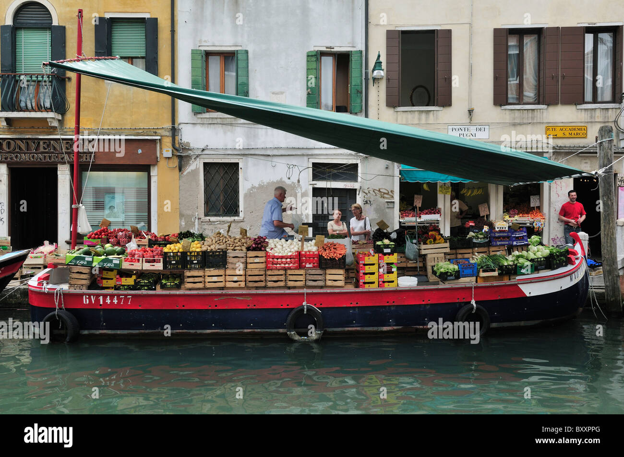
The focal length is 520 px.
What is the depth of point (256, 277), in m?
8.438
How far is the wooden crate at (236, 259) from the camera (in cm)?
846.9
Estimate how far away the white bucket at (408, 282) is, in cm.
860.9
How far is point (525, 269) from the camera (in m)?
8.992
